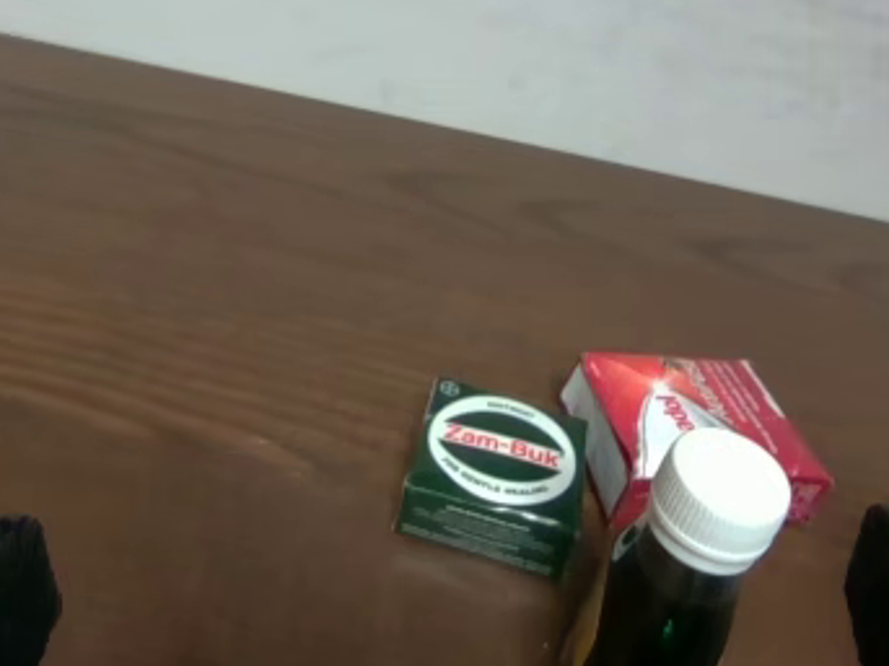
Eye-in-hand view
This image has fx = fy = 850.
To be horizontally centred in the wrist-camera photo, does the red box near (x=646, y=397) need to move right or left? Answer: Left.
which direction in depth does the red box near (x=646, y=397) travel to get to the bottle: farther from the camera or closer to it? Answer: Closer.
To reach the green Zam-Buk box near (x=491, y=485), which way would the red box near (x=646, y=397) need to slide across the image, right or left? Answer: Left.
